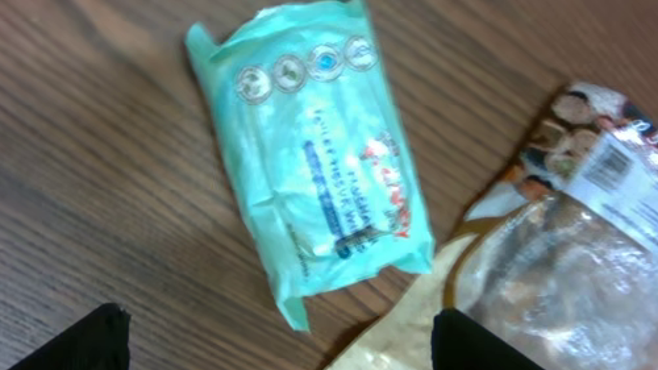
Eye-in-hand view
how far from the teal packet are the gripper tips right now
A) 82 millimeters
B) 159 millimeters
A
